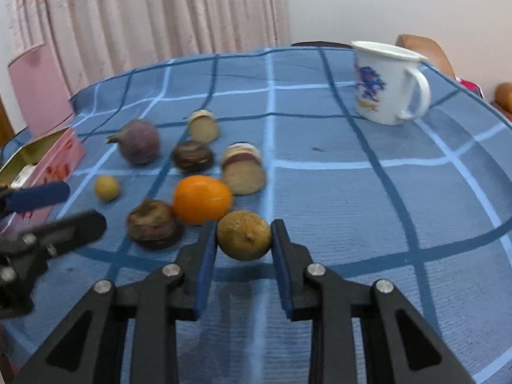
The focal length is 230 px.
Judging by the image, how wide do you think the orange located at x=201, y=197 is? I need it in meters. 0.041
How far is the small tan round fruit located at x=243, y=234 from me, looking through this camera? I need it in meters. 0.104
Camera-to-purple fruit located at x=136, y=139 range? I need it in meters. 0.212
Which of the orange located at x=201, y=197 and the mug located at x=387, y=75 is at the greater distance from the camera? mug
